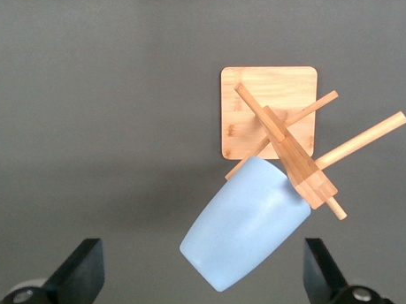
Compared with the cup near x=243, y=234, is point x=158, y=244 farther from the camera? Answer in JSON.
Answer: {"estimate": true}
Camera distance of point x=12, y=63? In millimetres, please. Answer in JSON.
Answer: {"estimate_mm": 589}
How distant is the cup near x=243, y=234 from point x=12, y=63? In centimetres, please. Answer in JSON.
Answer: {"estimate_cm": 52.1}
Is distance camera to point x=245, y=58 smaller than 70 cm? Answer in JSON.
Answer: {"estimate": true}
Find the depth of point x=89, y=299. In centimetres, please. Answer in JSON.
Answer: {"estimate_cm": 14.1}
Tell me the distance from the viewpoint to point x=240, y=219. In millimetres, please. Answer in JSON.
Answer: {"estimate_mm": 284}
